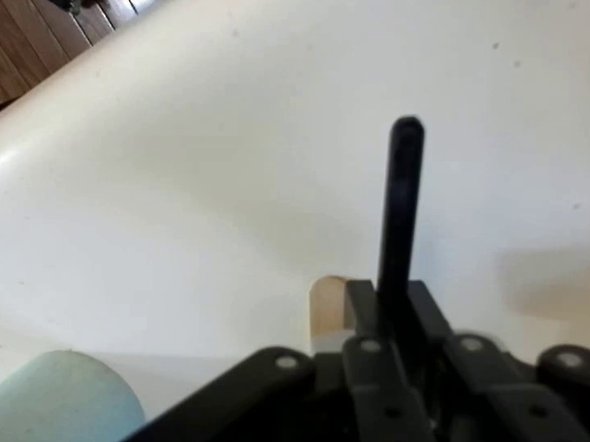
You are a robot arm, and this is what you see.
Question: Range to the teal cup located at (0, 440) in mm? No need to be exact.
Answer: 181

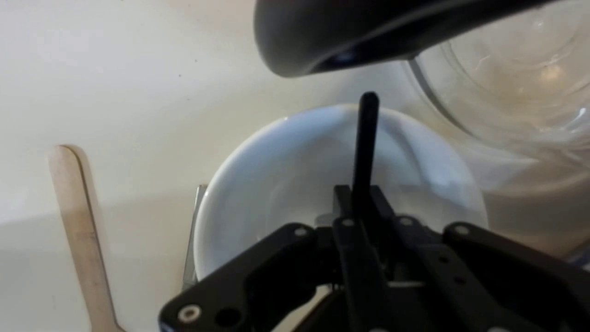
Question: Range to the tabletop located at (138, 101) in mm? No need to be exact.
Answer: 170

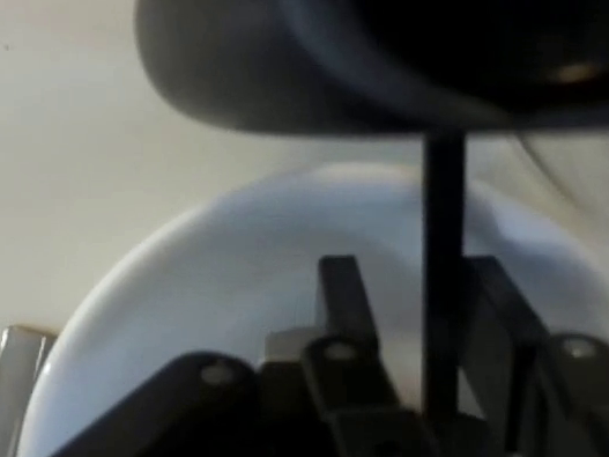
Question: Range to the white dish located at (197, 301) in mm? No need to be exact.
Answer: 187

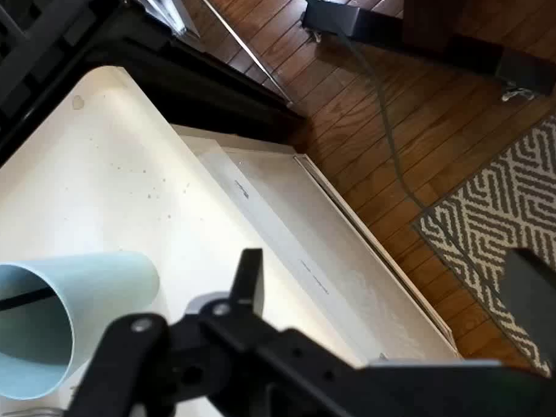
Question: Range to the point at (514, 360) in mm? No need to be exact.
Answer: 1180

